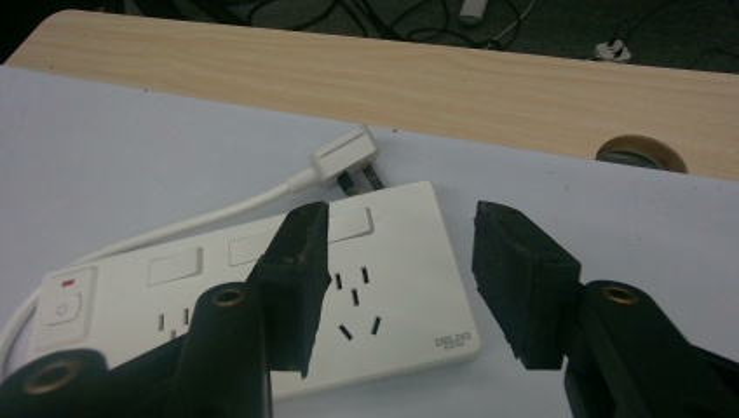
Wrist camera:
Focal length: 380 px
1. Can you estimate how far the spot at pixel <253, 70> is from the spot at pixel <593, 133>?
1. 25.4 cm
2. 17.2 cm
1.
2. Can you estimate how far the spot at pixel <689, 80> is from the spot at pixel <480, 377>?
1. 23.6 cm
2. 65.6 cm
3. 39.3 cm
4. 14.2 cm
1.
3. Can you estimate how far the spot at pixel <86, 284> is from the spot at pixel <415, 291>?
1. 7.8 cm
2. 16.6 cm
2.
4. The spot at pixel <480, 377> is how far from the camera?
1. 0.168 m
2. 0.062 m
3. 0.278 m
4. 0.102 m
1.
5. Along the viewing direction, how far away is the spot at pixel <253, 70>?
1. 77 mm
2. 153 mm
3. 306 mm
3.
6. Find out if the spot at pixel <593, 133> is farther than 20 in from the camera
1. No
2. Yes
1.
